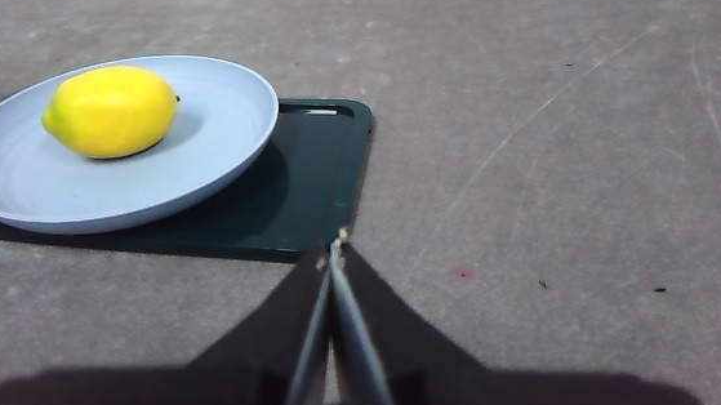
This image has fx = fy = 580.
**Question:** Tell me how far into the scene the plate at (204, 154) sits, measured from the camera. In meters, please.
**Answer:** 0.373 m

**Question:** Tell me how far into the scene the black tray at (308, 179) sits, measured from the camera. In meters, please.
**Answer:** 0.352 m

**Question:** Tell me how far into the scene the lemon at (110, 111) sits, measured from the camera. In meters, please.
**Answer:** 0.340 m

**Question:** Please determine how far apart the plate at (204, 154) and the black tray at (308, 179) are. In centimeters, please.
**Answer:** 7.3 cm

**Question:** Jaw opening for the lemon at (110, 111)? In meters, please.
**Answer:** 0.054 m

